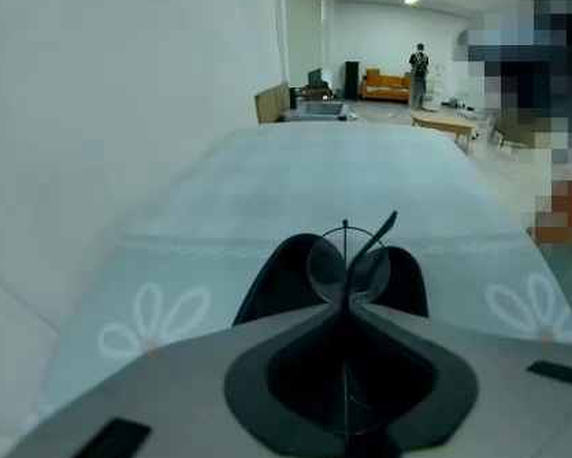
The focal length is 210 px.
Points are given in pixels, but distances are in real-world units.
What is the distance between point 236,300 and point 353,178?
0.240 m

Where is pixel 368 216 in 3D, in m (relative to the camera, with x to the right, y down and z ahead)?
(0.103, -0.014, 0.244)

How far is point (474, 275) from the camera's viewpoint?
0.155 metres

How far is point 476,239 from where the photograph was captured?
18.0cm

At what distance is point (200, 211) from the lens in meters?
0.311

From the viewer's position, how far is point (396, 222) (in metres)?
0.229

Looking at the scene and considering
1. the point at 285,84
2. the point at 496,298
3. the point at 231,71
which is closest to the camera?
the point at 496,298

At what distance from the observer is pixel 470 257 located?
169 millimetres

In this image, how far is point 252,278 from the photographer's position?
217 millimetres

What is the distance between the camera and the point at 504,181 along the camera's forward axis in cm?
160.4

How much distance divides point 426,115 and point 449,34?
377.0 centimetres

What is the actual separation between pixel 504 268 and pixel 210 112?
1.041 metres

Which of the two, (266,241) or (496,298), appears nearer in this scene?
(496,298)

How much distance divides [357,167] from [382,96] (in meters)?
5.329

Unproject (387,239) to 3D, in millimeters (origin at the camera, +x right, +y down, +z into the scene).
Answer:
(114, 15, 214)

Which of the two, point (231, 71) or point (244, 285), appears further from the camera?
point (231, 71)

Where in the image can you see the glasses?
(348, 263)

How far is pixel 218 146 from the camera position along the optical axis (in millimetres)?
489
